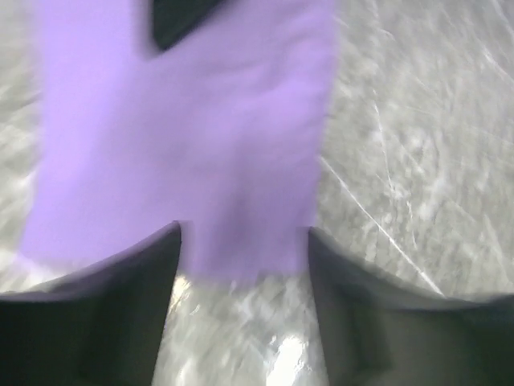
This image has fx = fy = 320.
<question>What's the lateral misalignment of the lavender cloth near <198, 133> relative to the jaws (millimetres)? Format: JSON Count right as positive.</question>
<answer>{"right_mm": -48}</answer>
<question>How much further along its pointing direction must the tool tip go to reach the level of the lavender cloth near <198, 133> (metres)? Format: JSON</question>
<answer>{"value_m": 0.14}</answer>
